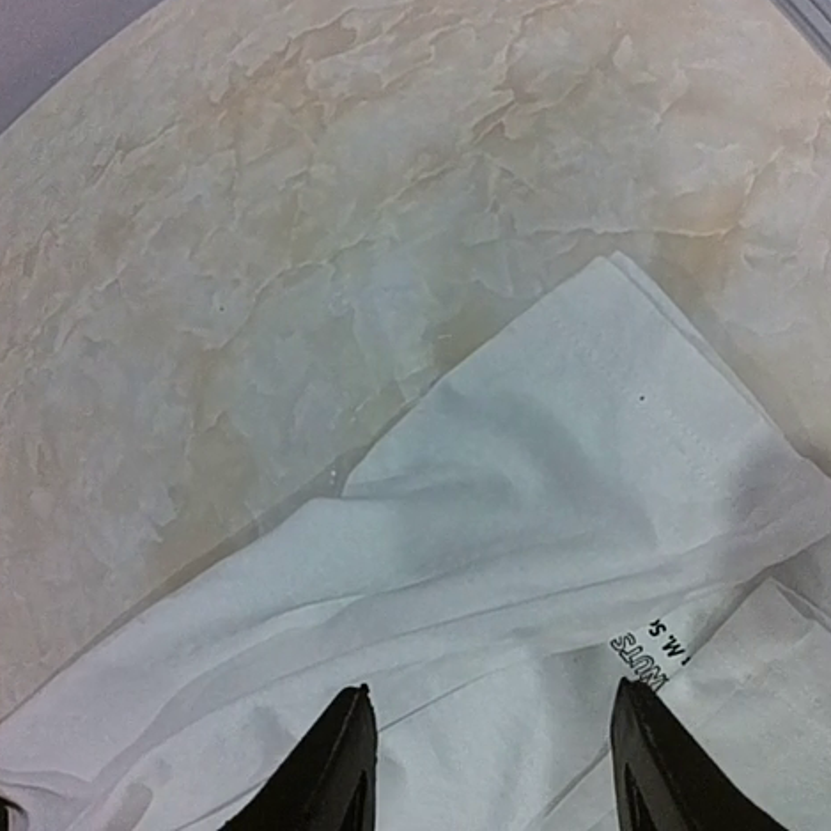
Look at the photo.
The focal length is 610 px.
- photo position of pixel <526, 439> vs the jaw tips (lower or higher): higher
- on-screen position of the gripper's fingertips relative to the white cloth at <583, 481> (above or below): below
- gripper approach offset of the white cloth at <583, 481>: 3.8 inches
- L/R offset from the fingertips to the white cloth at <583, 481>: 1.2 inches right
